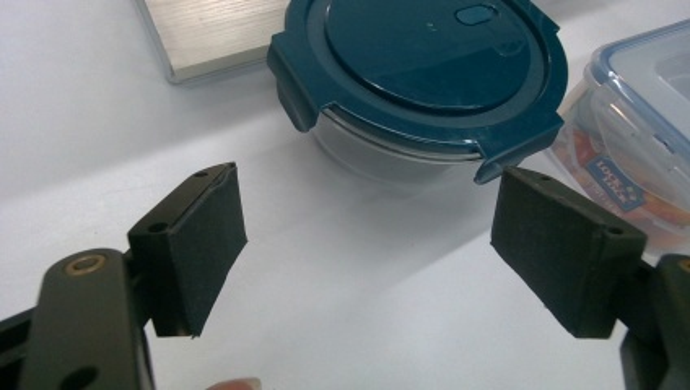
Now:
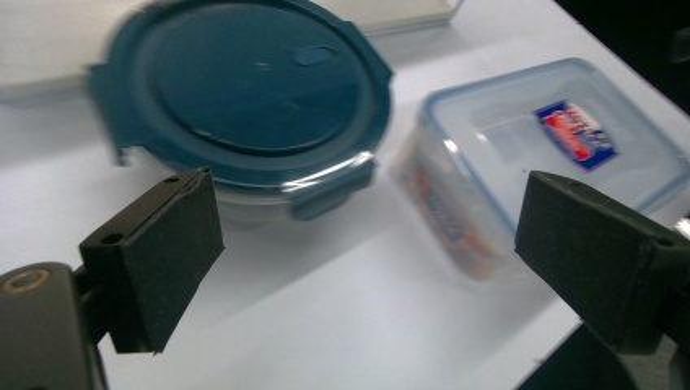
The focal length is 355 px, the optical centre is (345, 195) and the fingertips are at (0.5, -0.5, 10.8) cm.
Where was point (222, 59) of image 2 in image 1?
[389, 21]
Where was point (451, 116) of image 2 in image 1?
[633, 67]
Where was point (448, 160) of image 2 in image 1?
[634, 117]
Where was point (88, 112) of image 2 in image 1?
[255, 87]
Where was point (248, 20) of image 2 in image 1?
out of view
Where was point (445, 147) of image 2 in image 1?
[629, 102]
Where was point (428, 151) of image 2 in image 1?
[602, 110]
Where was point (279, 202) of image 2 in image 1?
[468, 161]
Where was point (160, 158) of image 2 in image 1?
[351, 117]
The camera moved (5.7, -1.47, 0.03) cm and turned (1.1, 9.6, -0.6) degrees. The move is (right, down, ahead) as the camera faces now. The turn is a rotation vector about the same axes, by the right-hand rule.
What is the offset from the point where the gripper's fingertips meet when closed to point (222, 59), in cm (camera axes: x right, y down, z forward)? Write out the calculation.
In image 1: (389, 21)
Lens distortion: small
Without the rotation = (389, 21) rotated by (-1.1, -9.6, 0.6) degrees = (331, 31)
Disparity in x = 331 - 222 = 109 px
Pixels from centre = 331 - 345 = -14 px
Depth = (focal length × move right - pixels from centre × move ahead) / disparity = (355 × 5.7 - (-14) × 0.03) / 109 = (2023.5 - (-0.42)) / 109 = 2023.92 / 109 = 18.6 cm
Right of the camera = (x - centre x) × depth / focal length = (222 - 345) × 18.6 / 355 = -6.4 cm
Down from the camera = (y - centre y) × depth / focal length = (59 - 195) × 18.6 / 355 = -7.1 cm
Offset = (right, down, depth) - fingertips = (-6.4, -7.1, 18.6) - (0.5, -0.5, 10.8) = (-6.9, -6.6, 7.8) cm
Would the fingertips close on that exact spot? no
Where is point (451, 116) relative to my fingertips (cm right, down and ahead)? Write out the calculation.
In image 1: (633, 67)
Lens distortion: small
Without the rotation = (633, 67) rotated by (-1.1, -9.6, 0.6) degrees = (545, 90)
Disparity in x = 545 - 451 = 94 px
Pixels from centre = 545 - 345 = 200 px
Depth = (focal length × move right - pixels from centre × move ahead) / disparity = (355 × 5.7 - 200 × 0.03) / 94 = (2023.5 - 6) / 94 = 2017.5 / 94 = 21.5 cm
Right of the camera = (x - centre x) × depth / focal length = (451 - 345) × 21.5 / 355 = 6.4 cm
Down from the camera = (y - centre y) × depth / focal length = (116 - 195) × 21.5 / 355 = -4.8 cm
Offset = (right, down, depth) - fingertips = (6.4, -4.8, 21.5) - (0.5, -0.5, 10.8) = (5.9, -4.3, 10.7) cm
Would the fingertips close on that exact spot? no
